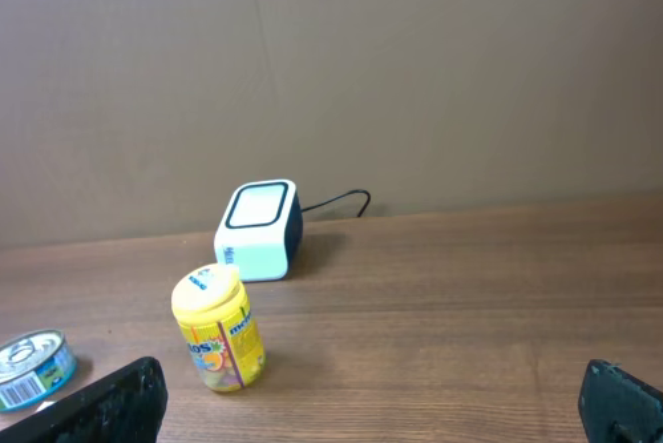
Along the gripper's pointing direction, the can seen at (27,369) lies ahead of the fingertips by 21.4 centimeters.
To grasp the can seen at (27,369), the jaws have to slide left.
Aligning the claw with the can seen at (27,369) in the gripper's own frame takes 30.6 centimeters left and 20.4 centimeters down.
